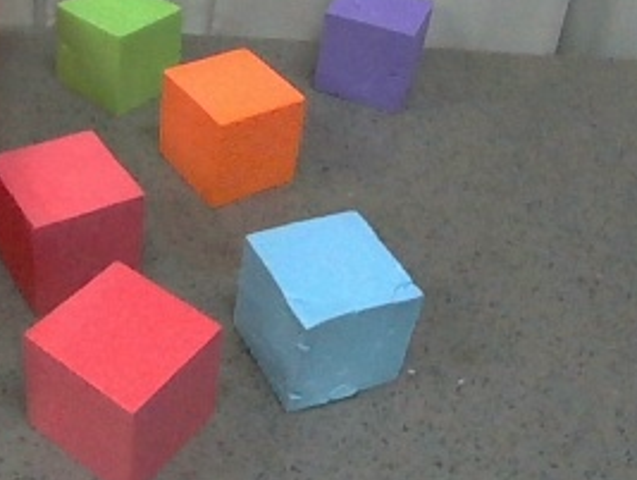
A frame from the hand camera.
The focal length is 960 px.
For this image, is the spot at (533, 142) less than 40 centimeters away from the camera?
No.
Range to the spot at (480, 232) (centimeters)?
57.8 centimeters.
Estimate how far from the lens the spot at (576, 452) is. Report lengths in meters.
0.466 meters.
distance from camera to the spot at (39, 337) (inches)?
15.0 inches.
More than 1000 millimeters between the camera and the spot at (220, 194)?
No.
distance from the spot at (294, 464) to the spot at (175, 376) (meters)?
0.079 meters.
